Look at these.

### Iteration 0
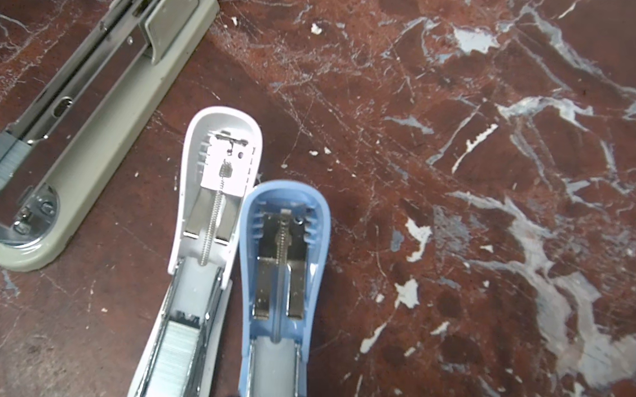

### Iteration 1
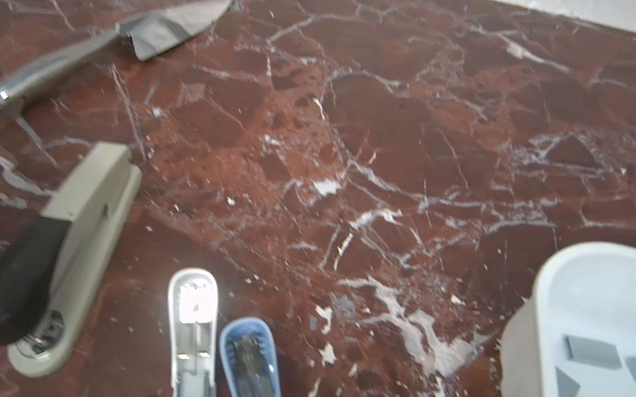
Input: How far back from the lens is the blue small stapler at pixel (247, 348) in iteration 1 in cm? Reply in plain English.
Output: About 19.9 cm from the camera.
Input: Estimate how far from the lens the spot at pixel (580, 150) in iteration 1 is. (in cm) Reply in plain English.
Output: Somewhere near 37.5 cm.
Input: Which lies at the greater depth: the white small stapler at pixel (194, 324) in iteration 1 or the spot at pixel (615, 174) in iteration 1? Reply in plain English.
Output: The spot at pixel (615, 174) in iteration 1, by depth.
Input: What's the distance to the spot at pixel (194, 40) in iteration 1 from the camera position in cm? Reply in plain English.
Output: Estimated at 41.3 cm.
